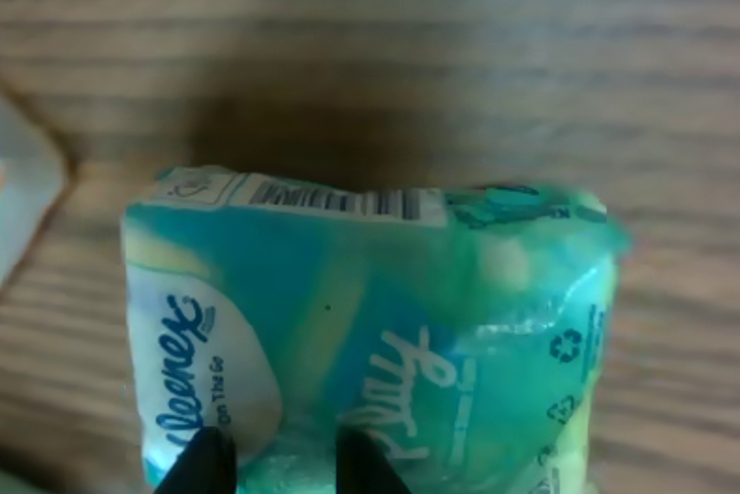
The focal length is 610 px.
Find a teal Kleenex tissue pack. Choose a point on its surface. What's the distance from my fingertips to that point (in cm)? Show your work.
Where the fingertips would meet: at (299, 463), depth ≈ 9.5 cm
Teal Kleenex tissue pack: at (374, 365), depth ≈ 8.2 cm
Ahead = object depth − fingertip depth = 8.2 − 9.5 = -1.3 cm
Right of the fingertips ≈ 1.0 cm
Down from the fingertips ≈ -1.8 cm
Distance = √(ahead² + right² + down²) = √((-1.3)² + 1.0² + (-1.8)²) = 2.4 cm
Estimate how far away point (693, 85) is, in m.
0.102
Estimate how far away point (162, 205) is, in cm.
8.3
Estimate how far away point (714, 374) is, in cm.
11.1
